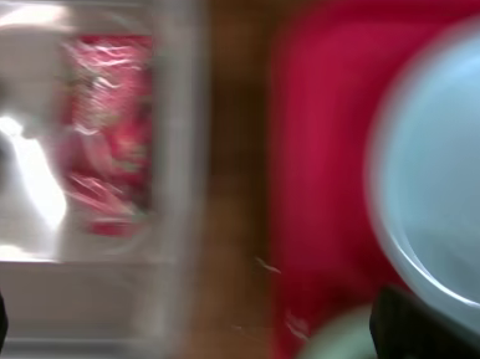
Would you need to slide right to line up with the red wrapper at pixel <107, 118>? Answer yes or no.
no
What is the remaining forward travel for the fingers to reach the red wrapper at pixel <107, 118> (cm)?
12.7 cm
